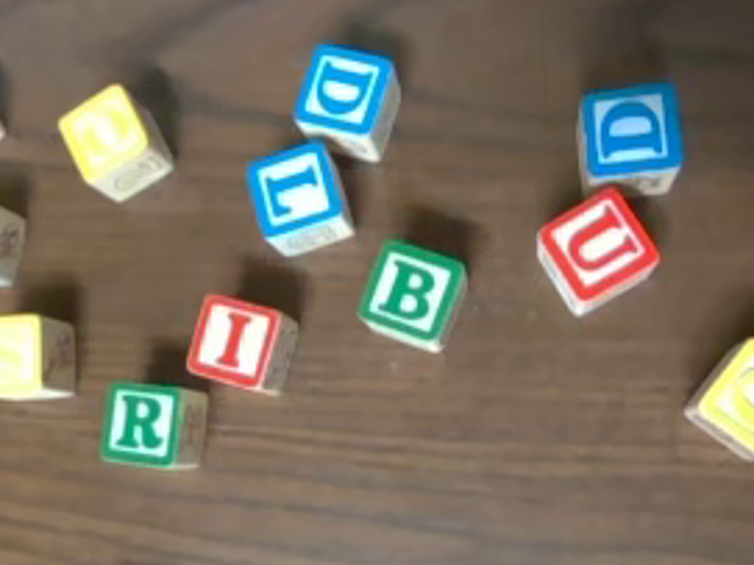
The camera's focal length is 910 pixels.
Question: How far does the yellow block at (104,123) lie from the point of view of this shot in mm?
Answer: 351mm

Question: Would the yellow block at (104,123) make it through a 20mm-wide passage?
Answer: nope

